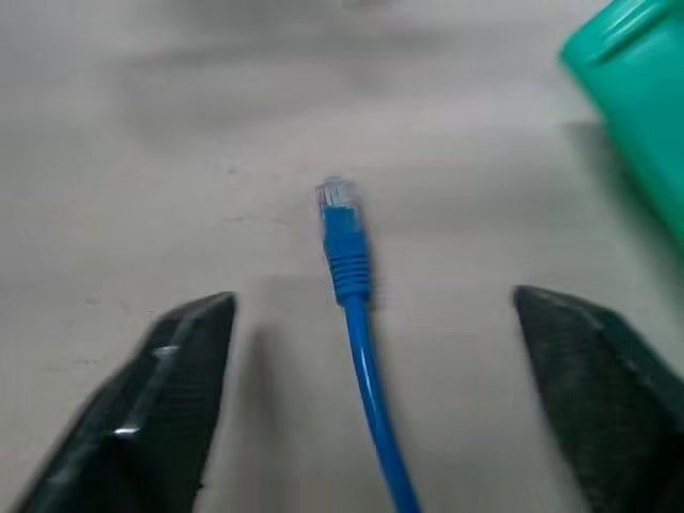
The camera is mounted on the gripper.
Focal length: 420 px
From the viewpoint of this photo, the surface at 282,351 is 10.5 cm away.
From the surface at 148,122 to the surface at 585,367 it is 14.8 cm.
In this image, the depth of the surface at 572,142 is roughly 14.5 cm.
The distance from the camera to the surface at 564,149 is 14.3 cm.
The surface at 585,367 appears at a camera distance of 7.3 cm.
